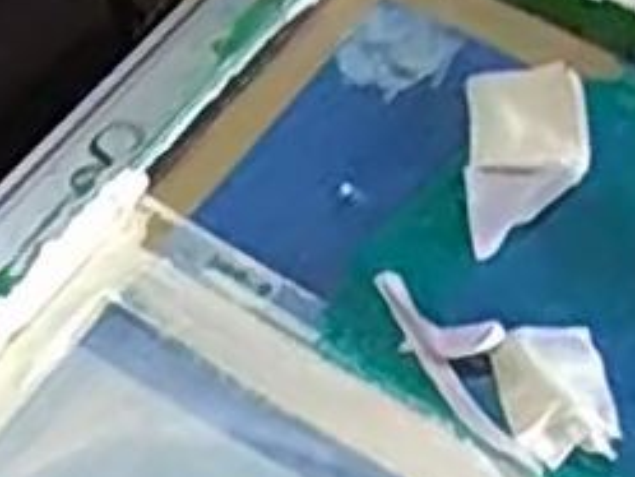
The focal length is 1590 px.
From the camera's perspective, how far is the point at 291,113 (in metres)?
0.746

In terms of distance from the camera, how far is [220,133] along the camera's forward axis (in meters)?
0.730

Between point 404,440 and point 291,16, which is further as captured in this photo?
point 291,16

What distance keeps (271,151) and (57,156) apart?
0.104 m

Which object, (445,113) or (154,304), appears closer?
(154,304)

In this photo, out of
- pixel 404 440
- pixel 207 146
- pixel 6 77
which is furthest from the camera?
pixel 6 77

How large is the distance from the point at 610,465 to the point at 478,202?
136mm

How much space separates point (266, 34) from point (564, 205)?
0.539ft

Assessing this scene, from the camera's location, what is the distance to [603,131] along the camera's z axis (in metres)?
0.739

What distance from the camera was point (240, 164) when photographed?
0.725 m

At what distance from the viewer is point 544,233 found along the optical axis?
706 millimetres

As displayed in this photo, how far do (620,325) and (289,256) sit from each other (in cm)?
14.2

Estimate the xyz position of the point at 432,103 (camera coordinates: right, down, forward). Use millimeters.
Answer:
(53, -63, 748)

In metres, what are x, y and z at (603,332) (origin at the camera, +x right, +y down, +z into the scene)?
(0.118, 0.039, 0.671)

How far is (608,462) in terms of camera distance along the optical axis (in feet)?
2.070

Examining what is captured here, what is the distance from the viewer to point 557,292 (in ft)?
2.249

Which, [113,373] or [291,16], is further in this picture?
[291,16]

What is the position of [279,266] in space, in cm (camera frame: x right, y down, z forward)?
(-1.7, 1.2, 68.9)

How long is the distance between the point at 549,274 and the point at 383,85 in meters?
0.126

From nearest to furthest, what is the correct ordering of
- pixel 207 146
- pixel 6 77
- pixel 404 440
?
pixel 404 440, pixel 207 146, pixel 6 77

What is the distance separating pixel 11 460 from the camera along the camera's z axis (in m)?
0.610

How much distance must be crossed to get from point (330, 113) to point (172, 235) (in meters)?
0.105

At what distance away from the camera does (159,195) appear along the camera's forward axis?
705 millimetres
